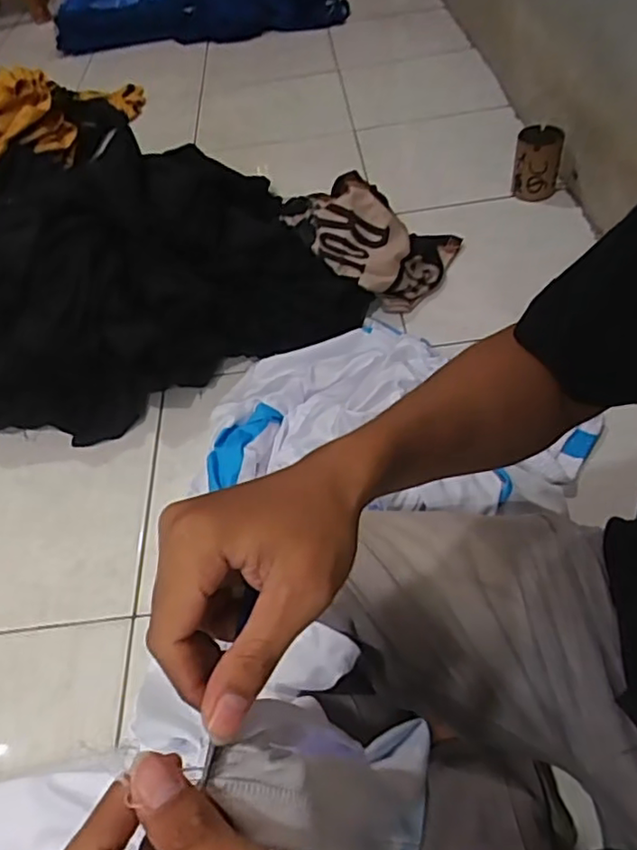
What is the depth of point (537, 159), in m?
1.058
